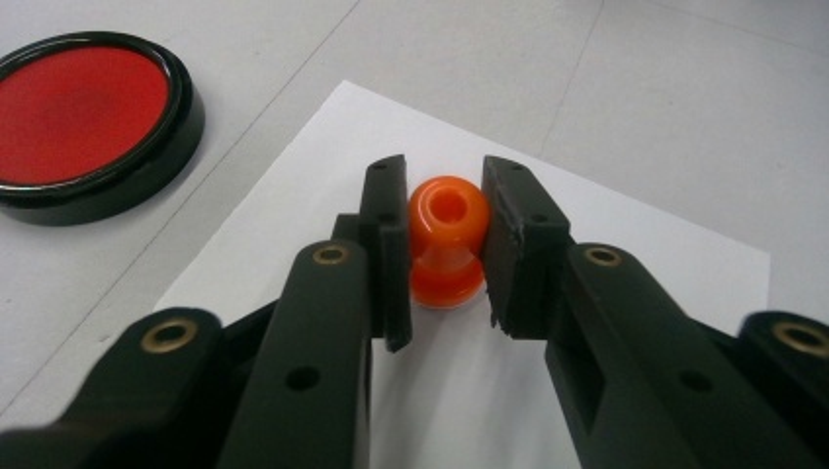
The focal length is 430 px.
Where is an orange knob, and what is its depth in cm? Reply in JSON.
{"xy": [446, 204], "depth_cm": 10.0}
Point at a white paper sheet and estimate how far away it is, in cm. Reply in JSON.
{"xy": [464, 405], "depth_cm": 10.3}
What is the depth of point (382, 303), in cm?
8.0
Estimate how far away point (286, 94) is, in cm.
14.9
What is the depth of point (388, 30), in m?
0.17
